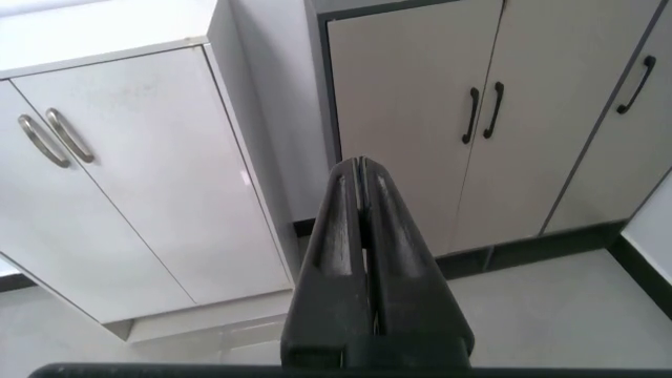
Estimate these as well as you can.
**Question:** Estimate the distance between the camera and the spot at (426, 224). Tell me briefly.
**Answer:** 0.819 metres from the camera.

